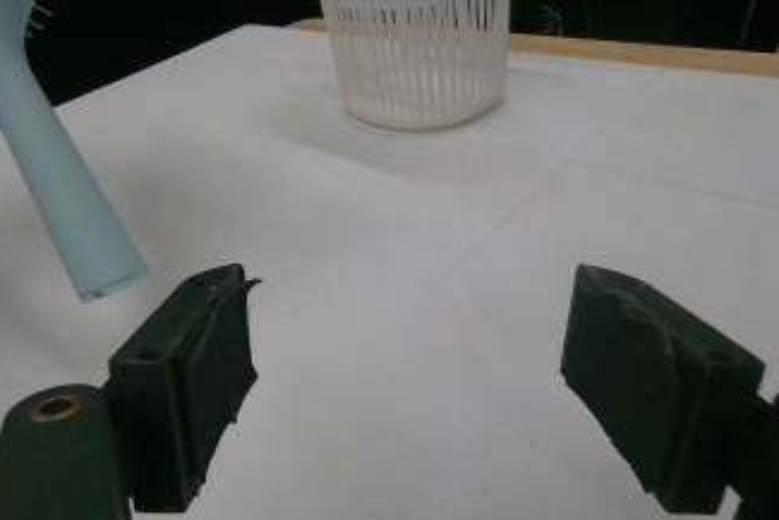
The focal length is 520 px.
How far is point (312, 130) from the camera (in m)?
0.39
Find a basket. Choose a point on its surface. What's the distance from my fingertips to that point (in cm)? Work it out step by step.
Where the fingertips would meet: at (406, 327), depth ≈ 11.2 cm
Basket: at (418, 49), depth ≈ 31.4 cm
Ahead = object depth − fingertip depth = 31.4 − 11.2 = 20.2 cm
Right of the fingertips ≈ 2.3 cm
Down from the fingertips ≈ -15.4 cm
Total distance = √(ahead² + right² + down²) = √(20.2² + 2.3² + (-15.4)²) = 25.5 cm
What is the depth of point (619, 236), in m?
0.24
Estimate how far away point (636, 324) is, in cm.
8.2
